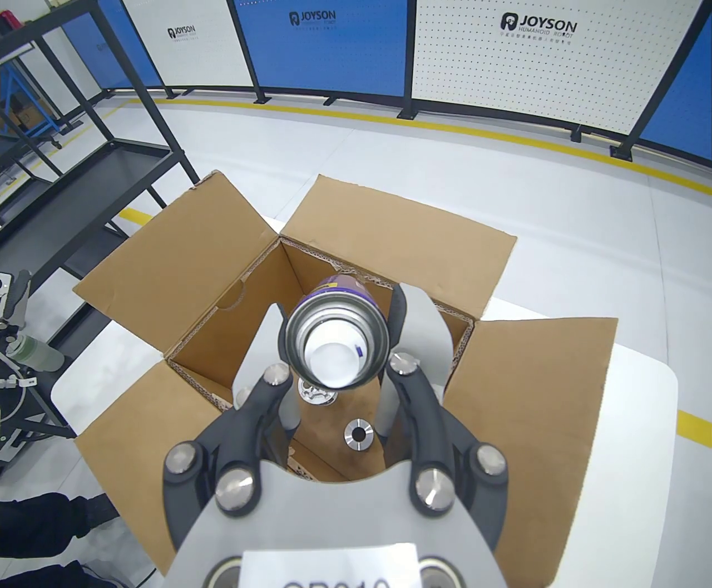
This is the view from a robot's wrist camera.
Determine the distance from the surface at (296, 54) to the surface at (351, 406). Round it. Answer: Looks like 277 centimetres.
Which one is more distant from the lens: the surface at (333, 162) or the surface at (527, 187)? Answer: The surface at (333, 162) is the more distant one.
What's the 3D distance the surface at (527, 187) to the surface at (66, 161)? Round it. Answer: That's roughly 409 centimetres.
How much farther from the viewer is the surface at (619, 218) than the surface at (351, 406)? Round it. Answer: Close to 94 centimetres.
